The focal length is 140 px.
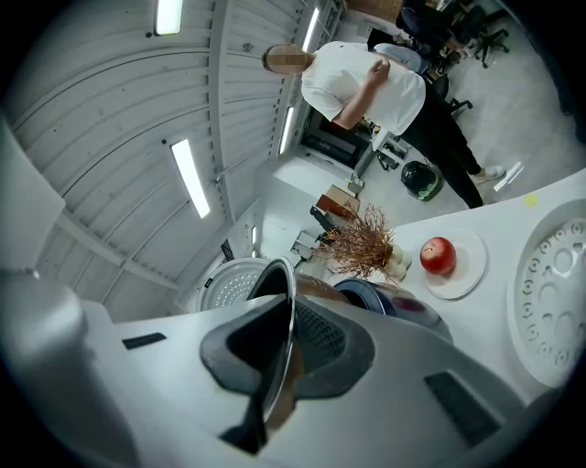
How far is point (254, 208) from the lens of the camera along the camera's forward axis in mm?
4616

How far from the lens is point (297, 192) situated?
3.438 metres

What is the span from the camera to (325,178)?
382.7 cm

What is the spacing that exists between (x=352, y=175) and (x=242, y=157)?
11.624 feet

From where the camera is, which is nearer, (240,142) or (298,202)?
(240,142)

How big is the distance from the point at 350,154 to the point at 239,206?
13.988 ft

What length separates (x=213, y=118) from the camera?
141.0 centimetres

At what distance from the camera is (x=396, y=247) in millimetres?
333

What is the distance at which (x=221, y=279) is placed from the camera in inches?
12.97

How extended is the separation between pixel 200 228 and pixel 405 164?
11.406ft

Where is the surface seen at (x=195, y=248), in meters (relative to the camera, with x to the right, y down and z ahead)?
(-2.111, 0.427, 2.637)

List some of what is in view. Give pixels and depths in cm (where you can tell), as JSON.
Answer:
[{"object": "cooker", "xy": [385, 296], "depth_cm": 14.5}, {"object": "tray", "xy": [549, 292]}]

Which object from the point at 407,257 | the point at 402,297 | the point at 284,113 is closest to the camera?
the point at 402,297

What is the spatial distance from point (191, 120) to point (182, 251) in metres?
2.284

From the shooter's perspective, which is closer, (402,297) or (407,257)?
(402,297)

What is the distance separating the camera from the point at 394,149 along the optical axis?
1.966 metres

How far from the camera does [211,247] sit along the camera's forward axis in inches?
116.71

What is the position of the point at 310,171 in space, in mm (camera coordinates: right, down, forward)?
(543, -1686, 3859)
